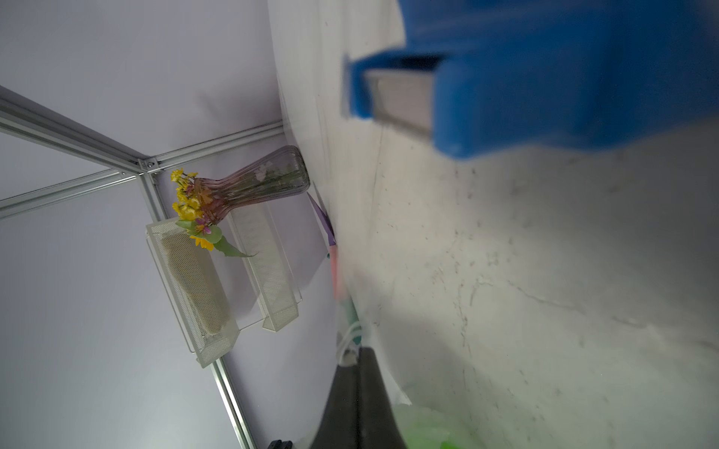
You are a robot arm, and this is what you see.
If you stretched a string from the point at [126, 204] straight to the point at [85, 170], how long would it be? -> 4.1 inches
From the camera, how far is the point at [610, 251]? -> 2.3 inches
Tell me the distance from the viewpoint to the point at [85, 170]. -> 24.2 inches
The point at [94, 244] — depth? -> 25.5 inches
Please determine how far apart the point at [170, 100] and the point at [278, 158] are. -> 8.6 inches
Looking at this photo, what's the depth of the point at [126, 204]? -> 26.1 inches
